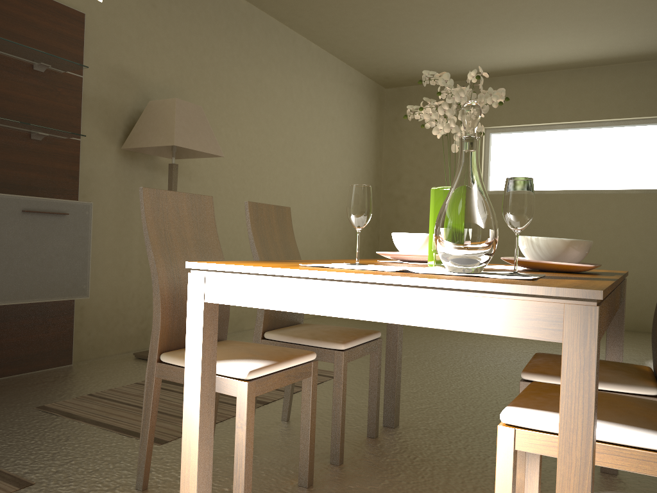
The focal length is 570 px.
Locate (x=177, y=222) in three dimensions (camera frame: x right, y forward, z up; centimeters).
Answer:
(-54, 203, 9)

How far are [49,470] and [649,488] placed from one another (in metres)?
2.18

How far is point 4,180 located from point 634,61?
6302mm

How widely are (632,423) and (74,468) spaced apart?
6.01 feet

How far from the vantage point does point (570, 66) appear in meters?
6.57

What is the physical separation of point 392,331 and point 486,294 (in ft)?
5.14

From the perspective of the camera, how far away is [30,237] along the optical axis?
302 centimetres

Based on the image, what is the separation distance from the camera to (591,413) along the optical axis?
103cm

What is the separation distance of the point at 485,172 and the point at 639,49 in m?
2.12

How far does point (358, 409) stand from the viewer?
9.62 feet

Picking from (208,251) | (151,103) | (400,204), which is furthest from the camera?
(400,204)

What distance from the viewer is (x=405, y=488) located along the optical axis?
6.59 feet

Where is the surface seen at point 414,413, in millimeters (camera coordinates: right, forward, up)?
(439, 2914, -853)

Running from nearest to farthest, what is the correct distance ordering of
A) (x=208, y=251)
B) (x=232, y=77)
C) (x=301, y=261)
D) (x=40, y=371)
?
1. (x=301, y=261)
2. (x=208, y=251)
3. (x=40, y=371)
4. (x=232, y=77)

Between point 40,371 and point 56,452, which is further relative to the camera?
point 40,371

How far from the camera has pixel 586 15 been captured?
5145 mm

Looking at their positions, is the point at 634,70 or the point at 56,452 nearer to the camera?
the point at 56,452

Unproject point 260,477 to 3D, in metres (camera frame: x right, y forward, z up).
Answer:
(-0.25, 2.05, -0.83)

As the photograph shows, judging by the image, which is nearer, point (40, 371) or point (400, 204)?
point (40, 371)

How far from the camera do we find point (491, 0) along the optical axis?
492cm

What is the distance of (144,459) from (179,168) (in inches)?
117

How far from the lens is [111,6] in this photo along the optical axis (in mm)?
3869

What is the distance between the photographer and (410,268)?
4.81 ft
